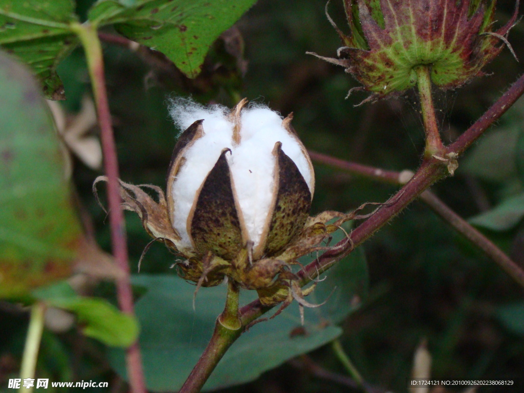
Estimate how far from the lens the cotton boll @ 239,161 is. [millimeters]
211 mm
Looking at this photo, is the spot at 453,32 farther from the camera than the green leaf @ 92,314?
yes
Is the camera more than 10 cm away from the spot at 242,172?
yes
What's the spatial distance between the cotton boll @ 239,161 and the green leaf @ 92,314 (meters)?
0.062 m
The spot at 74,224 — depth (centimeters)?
16.4 cm
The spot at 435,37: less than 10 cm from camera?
no
